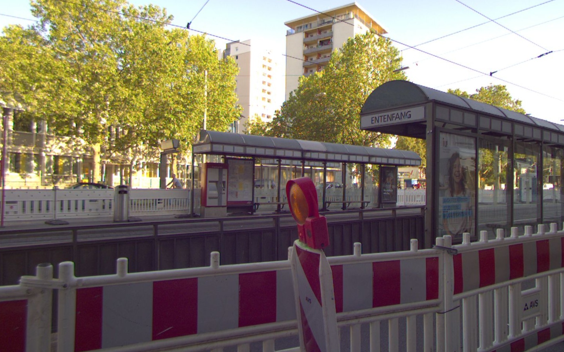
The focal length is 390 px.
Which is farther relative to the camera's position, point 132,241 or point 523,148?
point 523,148

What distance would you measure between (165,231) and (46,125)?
25.8 meters

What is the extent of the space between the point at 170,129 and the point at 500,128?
1327 inches

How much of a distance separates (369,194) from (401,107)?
47.4 feet

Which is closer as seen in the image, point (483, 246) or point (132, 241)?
point (483, 246)

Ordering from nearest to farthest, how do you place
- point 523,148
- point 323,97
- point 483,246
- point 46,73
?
point 483,246
point 523,148
point 46,73
point 323,97

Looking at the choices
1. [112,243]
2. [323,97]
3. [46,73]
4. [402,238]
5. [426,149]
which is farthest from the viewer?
[323,97]

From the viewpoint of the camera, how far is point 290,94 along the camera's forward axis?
55938 mm

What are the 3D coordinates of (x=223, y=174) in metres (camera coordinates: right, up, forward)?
(-2.20, 0.04, 14.69)

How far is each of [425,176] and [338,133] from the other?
127 feet

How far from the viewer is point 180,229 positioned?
11617mm

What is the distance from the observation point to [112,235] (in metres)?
10.3

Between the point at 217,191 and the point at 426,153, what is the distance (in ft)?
31.5

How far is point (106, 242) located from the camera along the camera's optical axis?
8.97m

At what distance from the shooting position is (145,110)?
37133 mm

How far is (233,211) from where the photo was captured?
51.5ft

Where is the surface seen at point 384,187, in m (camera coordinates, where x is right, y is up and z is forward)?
(5.52, -0.60, 20.78)

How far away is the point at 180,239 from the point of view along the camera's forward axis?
9575mm

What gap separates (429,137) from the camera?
626 centimetres

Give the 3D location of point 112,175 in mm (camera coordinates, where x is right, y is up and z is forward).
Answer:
(-19098, 110, 44398)

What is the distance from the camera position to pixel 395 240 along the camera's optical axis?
5.86 m

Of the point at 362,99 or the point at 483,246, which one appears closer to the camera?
the point at 362,99

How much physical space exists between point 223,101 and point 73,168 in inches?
665
